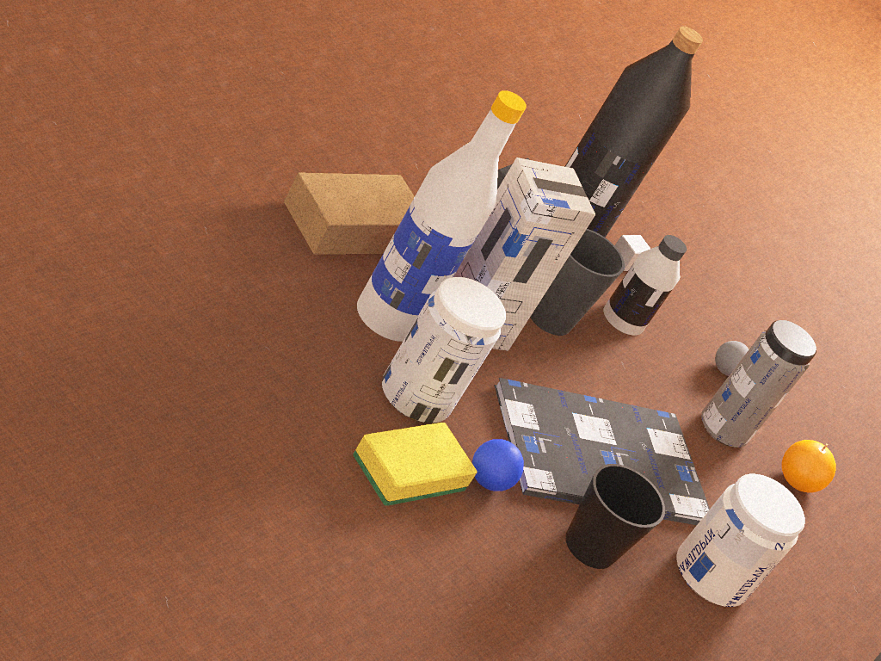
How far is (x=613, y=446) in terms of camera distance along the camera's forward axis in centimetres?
182.4

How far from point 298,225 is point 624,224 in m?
0.498

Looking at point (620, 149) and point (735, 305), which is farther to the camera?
point (735, 305)

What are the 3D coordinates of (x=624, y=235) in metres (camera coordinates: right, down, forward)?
(0.227, -0.117, 2.102)

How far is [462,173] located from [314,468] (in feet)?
1.076

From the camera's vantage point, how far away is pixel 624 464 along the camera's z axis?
1810 mm

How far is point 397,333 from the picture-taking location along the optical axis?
1.805 m

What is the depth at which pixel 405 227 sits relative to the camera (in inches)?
68.73

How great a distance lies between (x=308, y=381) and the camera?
67.15 inches

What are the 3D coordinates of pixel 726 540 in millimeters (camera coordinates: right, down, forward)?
(282, 207, 1681)

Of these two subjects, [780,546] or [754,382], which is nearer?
[780,546]

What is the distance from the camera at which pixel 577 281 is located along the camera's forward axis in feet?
6.179

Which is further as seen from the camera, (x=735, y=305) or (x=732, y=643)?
(x=735, y=305)

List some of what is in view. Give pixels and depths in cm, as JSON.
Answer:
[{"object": "bottle", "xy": [645, 287], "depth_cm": 196.7}, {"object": "box", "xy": [527, 238], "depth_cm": 176.3}]

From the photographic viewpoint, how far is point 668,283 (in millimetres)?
1962

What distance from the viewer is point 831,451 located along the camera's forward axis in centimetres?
201.8

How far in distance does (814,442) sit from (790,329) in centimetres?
14.0

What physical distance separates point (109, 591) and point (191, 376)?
287mm
